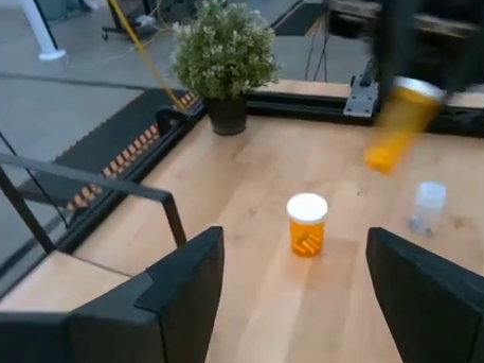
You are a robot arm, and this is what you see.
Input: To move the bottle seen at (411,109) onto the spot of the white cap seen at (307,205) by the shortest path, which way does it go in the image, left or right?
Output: Left.
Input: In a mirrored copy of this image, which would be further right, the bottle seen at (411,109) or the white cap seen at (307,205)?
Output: The white cap.
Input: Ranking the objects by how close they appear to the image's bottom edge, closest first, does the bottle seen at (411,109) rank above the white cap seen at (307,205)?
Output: No.
